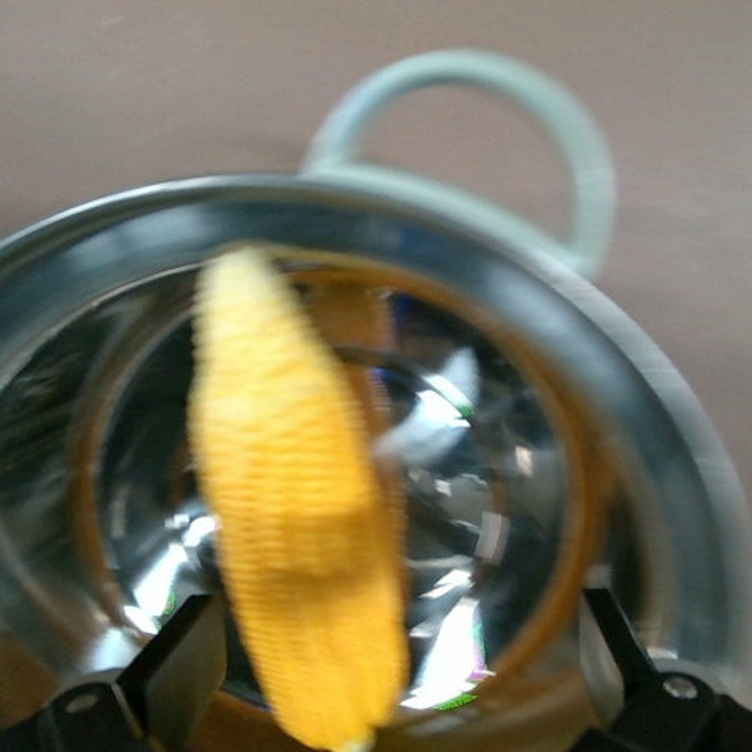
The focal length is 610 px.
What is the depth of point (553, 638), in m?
0.247
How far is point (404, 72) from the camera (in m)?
0.254
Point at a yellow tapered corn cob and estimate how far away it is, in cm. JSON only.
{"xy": [296, 505], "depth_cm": 16.5}
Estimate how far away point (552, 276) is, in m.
0.150
